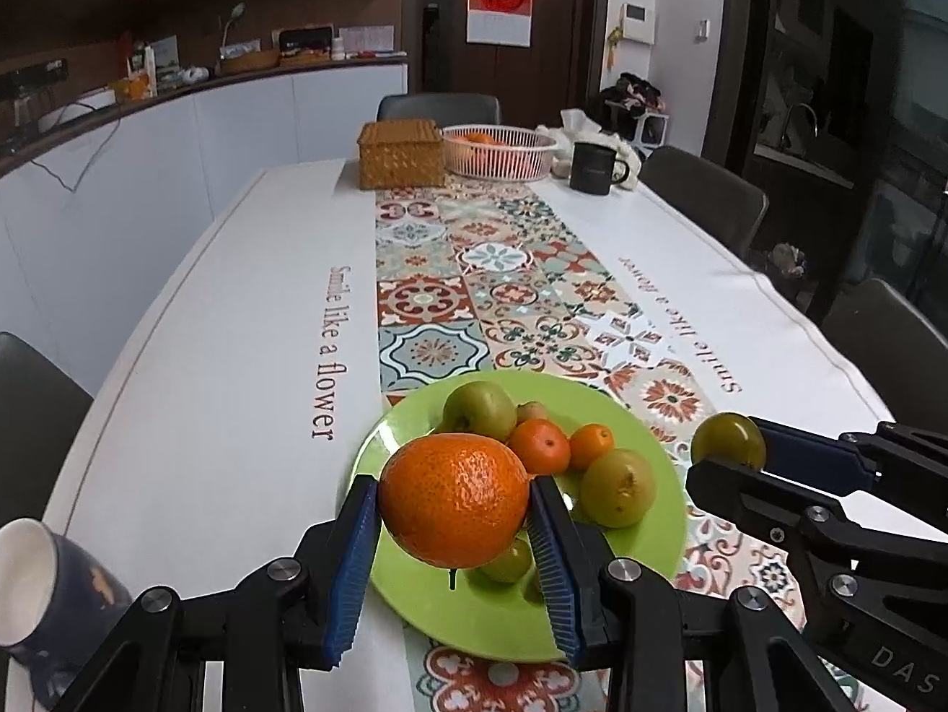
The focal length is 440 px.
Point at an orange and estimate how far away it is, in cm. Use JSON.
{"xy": [451, 494], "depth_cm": 9.9}
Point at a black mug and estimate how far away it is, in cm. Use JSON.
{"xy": [592, 167], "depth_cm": 75.4}
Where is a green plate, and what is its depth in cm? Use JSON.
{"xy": [484, 617], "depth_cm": 20.7}
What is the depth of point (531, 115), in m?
2.045
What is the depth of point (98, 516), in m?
0.243
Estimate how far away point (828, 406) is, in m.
0.354
